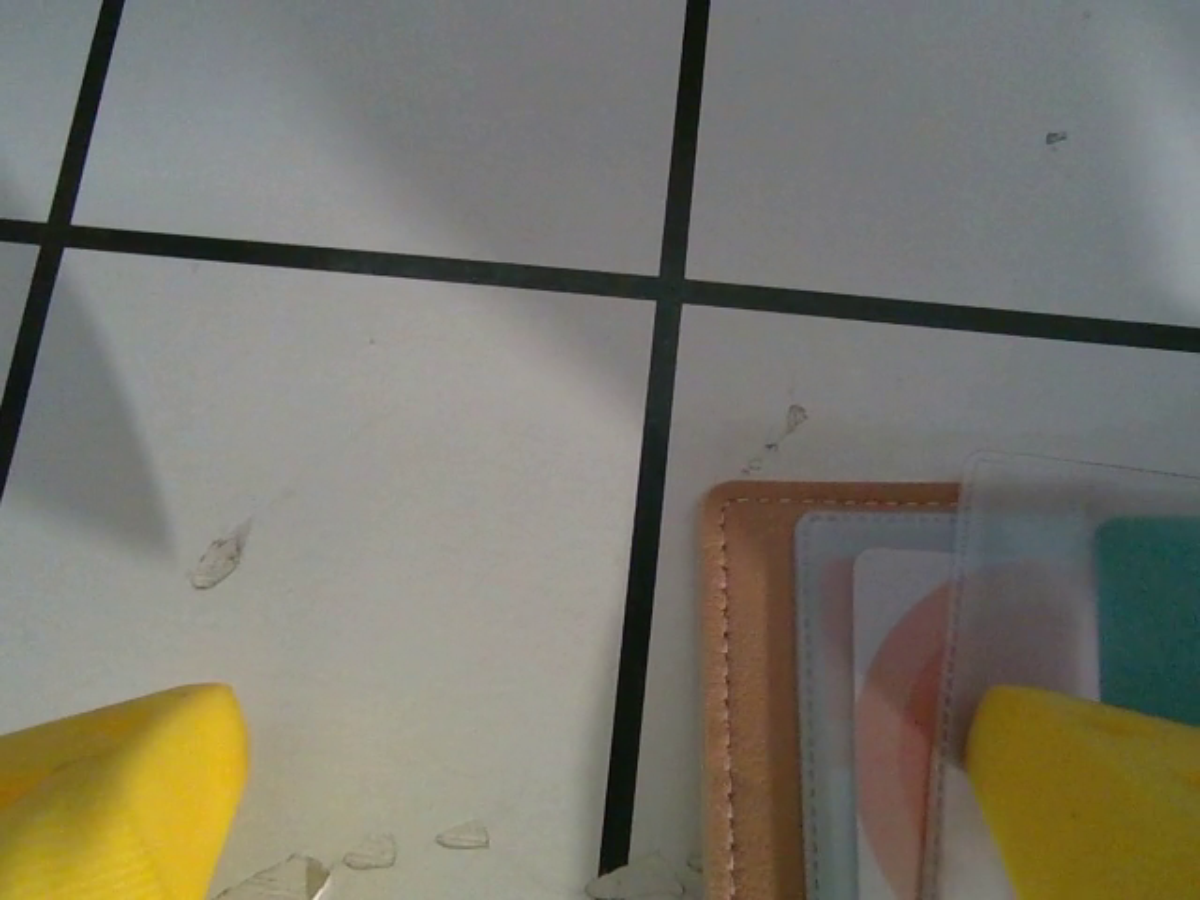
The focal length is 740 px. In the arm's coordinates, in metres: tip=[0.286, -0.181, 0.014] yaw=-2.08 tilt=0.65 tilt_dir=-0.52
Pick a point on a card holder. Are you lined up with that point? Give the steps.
Card holder: at (750, 713)
Where the gripper would land, going straight down: (606, 711)
Error right in the image ~ 0.021 m
Error up in the image ~ 0.000 m
Image right, in the arm's axes = (cos(yaw), sin(yaw)) = (cos(-2.08), sin(-2.08)) = (-0.487, -0.873)
Image up, in the arm's axes = (-sin(yaw), cos(yaw)) = (0.873, -0.487)
Move = error right * image right + error up * image up = 0.021 * (-0.487, -0.873) + 0.000 * (0.873, -0.487) = (-0.010, -0.018) m
New position = tip + move = (0.286, -0.181) + (-0.010, -0.018) = (0.276, -0.199) m
Distance to move = sqrt((-0.010)**2 + (-0.018)**2) = 0.021 m
Lined up (within 0.02 m)? 0.021 >= 0.02, so no
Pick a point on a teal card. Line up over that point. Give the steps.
Teal card: at (1148, 621)
Where the gripper would land, going straight down: (606, 711)
Error right in the image ~ 0.073 m
Error up in the image ~ 0.012 m
Image right, in the arm's axes = (cos(yaw), sin(yaw)) = (cos(-2.08), sin(-2.08)) = (-0.487, -0.873)
Image up, in the arm's axes = (-sin(yaw), cos(yaw)) = (0.873, -0.487)
Move = error right * image right + error up * image up = 0.073 * (-0.487, -0.873) + 0.012 * (0.873, -0.487) = (-0.025, -0.070) m
New position = tip + move = (0.286, -0.181) + (-0.025, -0.070) = (0.261, -0.251) m
Distance to move = sqrt((-0.025)**2 + (-0.070)**2) = 0.074 m
Lined up before moving (within 0.02 m)? 0.074 >= 0.02, so no
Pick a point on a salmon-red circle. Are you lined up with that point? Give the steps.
Salmon-red circle: at (900, 696)
Where the gripper would land, going straight down: (606, 711)
Error right in the image ~ 0.041 m
Error up in the image ~ 0.002 m
Image right, in the arm's axes = (cos(yaw), sin(yaw)) = (cos(-2.08), sin(-2.08)) = (-0.487, -0.873)
Image up, in the arm's axes = (-sin(yaw), cos(yaw)) = (0.873, -0.487)
Move = error right * image right + error up * image up = 0.041 * (-0.487, -0.873) + 0.002 * (0.873, -0.487) = (-0.018, -0.037) m
New position = tip + move = (0.286, -0.181) + (-0.018, -0.037) = (0.268, -0.218) m
Distance to move = sqrt((-0.018)**2 + (-0.037)**2) = 0.041 m
Lined up (within 0.02 m)? 0.041 >= 0.02, so no
